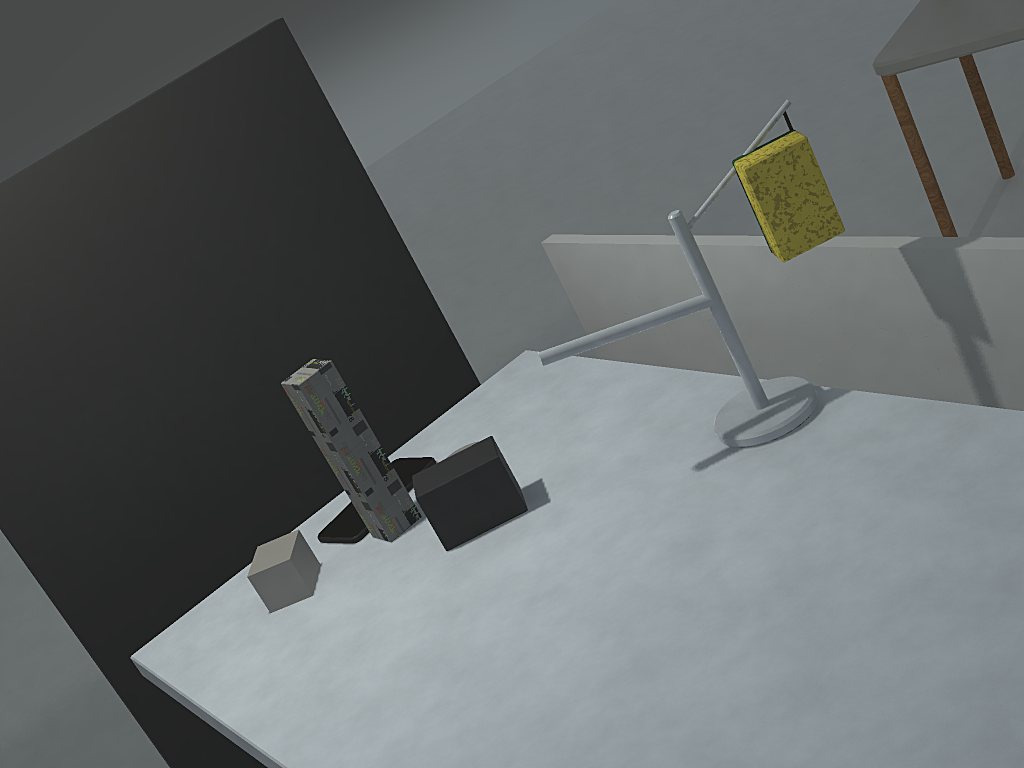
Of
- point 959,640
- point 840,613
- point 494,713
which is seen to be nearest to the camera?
point 959,640

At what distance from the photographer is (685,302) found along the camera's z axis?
142.2 cm

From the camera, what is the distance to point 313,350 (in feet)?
6.488

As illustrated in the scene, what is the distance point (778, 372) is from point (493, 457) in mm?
381

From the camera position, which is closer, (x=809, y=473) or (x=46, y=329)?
(x=809, y=473)

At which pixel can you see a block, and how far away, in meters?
[284,571], 1.584 meters

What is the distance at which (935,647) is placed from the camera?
3.518 feet

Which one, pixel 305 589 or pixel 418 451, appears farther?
pixel 418 451

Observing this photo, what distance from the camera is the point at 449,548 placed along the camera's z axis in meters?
1.541

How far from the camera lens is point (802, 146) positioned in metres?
1.353

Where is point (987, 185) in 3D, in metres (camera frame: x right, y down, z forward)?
(1.057, -0.441, 3.360)

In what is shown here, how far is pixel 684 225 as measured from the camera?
1.392 m

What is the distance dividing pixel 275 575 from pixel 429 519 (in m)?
0.187

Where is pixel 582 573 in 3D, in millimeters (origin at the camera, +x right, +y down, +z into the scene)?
(65, 173, 1383)

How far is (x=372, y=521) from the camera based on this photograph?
1.623 m

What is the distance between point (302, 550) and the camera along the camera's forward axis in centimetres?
161.9

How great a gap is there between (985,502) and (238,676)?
0.752 m

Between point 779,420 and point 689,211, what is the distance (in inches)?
107.46
